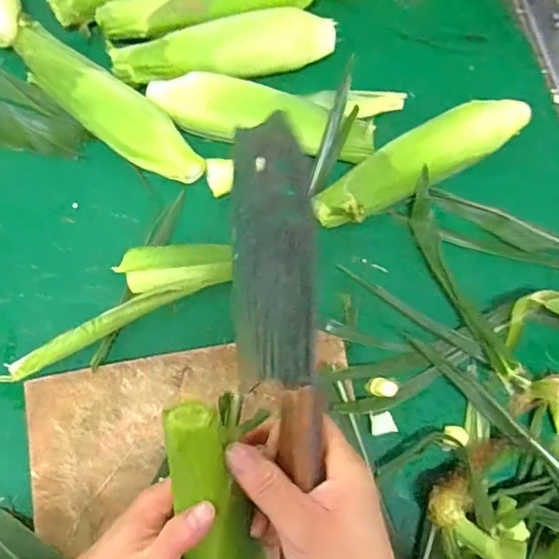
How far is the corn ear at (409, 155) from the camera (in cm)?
54.1
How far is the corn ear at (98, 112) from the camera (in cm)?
53.8
